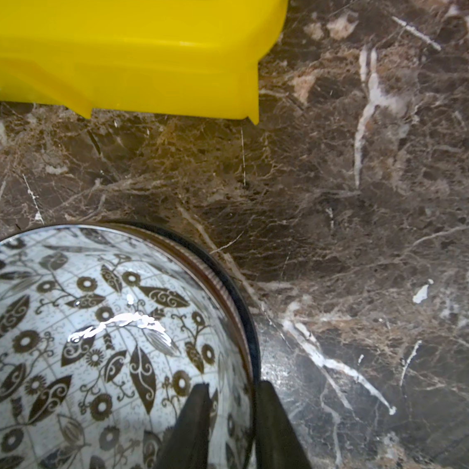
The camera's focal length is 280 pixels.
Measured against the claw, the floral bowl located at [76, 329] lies left.
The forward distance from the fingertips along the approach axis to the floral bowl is 4.1 centimetres.
